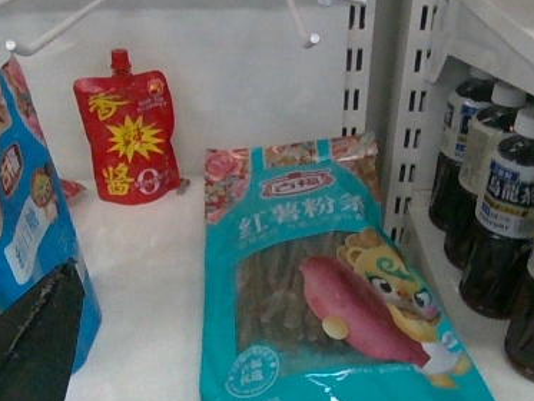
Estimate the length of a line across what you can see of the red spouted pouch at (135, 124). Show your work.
Real size ~ 9.4 cm
Opposite edges: (87, 136), (173, 116)
Apparent size = sqrt((173 - 87)**2 + (136 - 116)**2) = 88 px
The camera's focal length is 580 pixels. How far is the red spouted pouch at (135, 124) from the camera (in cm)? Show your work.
Depth = focal length * real size / apparent size = 580 * 9.4 / 88 = 62.0 cm
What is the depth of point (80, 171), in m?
0.685
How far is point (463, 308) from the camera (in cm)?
57.6
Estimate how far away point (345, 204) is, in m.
0.553
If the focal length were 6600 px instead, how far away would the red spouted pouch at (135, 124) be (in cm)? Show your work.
Depth = focal length * real size / apparent size = 6600 * 9.4 / 88 = 705.0 cm
